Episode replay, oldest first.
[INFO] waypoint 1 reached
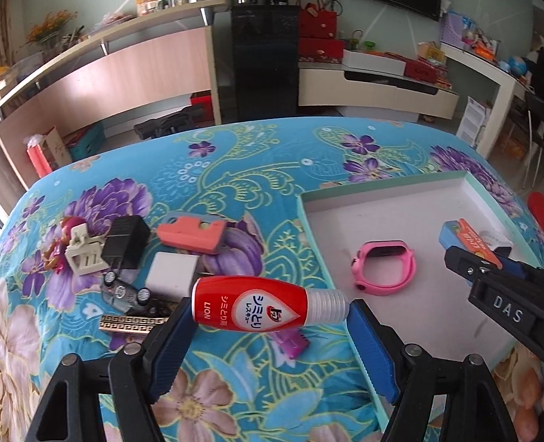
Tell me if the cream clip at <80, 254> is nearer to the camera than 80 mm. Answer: no
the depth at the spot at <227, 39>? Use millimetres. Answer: 1082
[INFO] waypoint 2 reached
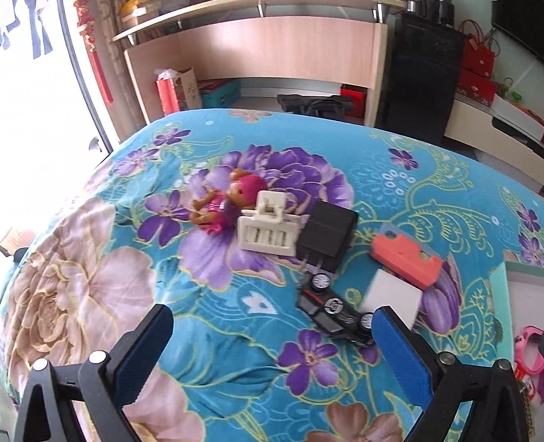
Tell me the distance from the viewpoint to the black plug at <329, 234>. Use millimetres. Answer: 191
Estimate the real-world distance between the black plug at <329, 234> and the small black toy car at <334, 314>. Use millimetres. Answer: 68
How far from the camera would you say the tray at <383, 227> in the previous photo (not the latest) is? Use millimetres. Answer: 242
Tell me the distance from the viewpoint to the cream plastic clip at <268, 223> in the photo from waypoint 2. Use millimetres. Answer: 194
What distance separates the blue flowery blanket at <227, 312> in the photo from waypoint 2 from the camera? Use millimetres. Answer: 175
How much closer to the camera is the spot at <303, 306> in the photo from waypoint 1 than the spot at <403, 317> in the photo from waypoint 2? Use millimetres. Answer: 40
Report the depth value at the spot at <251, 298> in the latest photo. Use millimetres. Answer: 182
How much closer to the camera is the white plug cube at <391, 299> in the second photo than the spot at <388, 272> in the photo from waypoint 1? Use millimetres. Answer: 52
